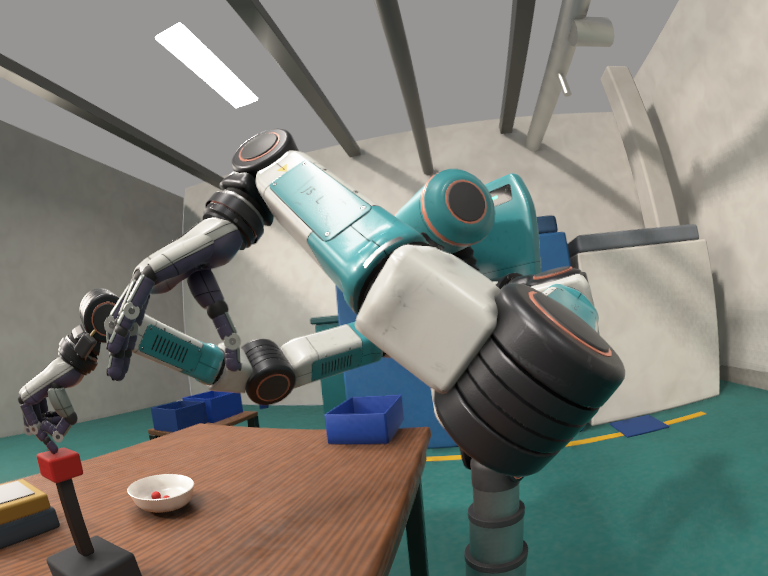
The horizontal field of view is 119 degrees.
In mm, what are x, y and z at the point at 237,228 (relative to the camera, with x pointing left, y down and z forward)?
(135, -55, 319)

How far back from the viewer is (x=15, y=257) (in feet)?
10.971

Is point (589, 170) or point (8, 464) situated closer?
point (8, 464)

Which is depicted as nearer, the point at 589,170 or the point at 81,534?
the point at 81,534

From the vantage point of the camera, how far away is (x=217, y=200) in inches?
12.32

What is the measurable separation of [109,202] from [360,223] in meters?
7.137

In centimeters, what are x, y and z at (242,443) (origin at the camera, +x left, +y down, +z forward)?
(52.8, 58.0, 123.1)

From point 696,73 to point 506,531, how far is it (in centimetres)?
491.6

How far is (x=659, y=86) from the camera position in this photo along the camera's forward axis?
11.543 ft

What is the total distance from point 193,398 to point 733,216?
6.085 metres

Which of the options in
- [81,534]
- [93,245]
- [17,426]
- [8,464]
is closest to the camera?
[81,534]

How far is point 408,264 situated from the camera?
21.3cm

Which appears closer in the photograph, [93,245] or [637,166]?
[637,166]

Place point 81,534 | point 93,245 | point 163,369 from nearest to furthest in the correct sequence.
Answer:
point 81,534, point 93,245, point 163,369

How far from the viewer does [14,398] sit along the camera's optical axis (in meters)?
3.055

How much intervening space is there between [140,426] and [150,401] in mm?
1752

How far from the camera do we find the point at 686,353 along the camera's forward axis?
2.760 m

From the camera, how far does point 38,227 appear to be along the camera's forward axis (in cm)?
375.6

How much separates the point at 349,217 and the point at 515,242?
18.87 inches

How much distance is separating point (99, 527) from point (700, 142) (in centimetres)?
551.2

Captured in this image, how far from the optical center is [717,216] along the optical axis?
9.851ft

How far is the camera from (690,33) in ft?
8.055

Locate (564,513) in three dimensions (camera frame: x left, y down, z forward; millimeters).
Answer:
(-1009, 1261, 1633)
